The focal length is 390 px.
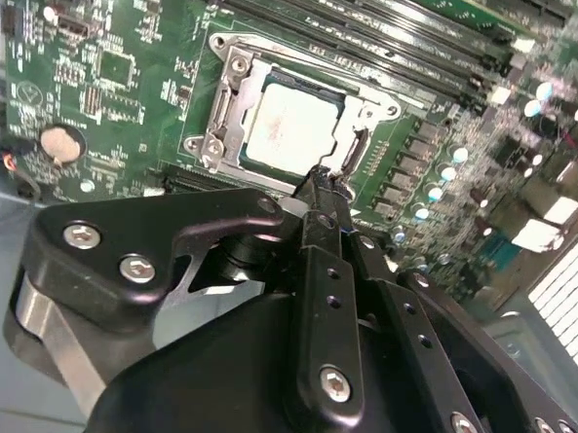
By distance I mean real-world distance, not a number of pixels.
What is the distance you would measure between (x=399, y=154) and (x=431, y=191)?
0.029m

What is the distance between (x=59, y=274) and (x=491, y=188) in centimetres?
22.8

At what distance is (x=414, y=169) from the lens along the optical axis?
0.714ft

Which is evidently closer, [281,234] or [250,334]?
[250,334]

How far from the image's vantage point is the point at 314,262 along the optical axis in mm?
93

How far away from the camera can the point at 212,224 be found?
3.65 inches

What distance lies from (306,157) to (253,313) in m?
0.142

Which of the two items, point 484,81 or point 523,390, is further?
point 484,81

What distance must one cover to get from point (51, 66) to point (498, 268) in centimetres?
28.3

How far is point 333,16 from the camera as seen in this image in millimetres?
177

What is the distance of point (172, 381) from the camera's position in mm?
58

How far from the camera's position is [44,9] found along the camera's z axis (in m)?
0.168

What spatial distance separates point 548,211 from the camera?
205mm

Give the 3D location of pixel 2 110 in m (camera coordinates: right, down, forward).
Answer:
(-0.158, -0.059, 0.213)

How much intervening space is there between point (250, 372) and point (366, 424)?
0.071 ft

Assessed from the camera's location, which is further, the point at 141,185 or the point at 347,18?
the point at 141,185

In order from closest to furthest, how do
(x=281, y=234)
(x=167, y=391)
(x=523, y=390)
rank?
(x=167, y=391) < (x=523, y=390) < (x=281, y=234)

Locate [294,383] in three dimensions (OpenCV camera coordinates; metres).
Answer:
(0.001, 0.026, 0.061)

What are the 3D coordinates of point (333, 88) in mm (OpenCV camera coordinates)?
(22, -64, 192)

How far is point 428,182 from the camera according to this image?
22.6cm

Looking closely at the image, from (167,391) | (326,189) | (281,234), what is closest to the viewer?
(167,391)

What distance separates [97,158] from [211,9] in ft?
0.340

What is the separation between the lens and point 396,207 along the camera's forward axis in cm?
23.6
